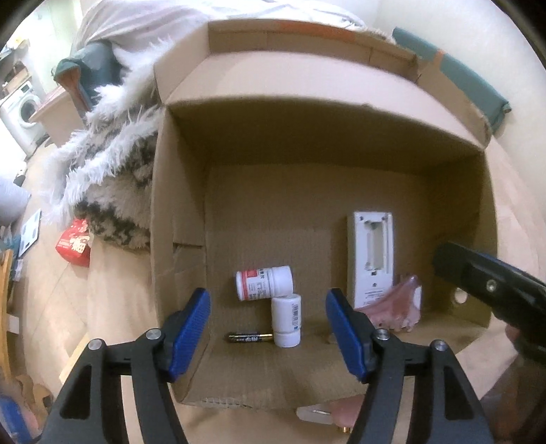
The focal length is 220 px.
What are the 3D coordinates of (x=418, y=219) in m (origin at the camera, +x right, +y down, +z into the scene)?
(0.174, -0.006, 0.216)

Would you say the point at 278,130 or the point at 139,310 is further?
the point at 139,310

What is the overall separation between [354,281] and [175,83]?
220 mm

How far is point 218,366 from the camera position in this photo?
0.136 m

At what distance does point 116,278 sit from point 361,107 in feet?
0.935

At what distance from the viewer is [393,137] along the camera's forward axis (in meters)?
0.143

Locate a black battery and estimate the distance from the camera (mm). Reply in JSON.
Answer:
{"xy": [250, 338], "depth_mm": 180}

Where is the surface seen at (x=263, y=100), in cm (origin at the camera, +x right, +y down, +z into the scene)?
(-0.5, -7.0, 11.0)

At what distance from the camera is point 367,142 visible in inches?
6.20

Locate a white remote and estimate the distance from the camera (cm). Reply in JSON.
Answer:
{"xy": [370, 255], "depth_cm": 19.0}

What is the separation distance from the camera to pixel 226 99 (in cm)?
10.7

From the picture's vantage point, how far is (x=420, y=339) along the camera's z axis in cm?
14.5

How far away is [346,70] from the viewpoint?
0.167 metres

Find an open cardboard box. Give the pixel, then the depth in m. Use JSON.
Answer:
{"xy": [178, 241], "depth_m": 0.129}

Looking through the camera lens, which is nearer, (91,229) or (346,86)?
(346,86)

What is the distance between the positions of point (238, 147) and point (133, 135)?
4.21 inches

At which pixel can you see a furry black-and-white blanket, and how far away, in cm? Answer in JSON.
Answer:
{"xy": [109, 177], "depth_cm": 16.7}

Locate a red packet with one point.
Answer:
[74,246]

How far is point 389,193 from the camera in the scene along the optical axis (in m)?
0.216

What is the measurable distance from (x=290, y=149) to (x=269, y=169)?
0.127 ft

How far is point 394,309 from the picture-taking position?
169 millimetres

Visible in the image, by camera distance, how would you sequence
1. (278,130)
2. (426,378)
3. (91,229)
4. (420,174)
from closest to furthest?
(426,378) < (278,130) < (91,229) < (420,174)
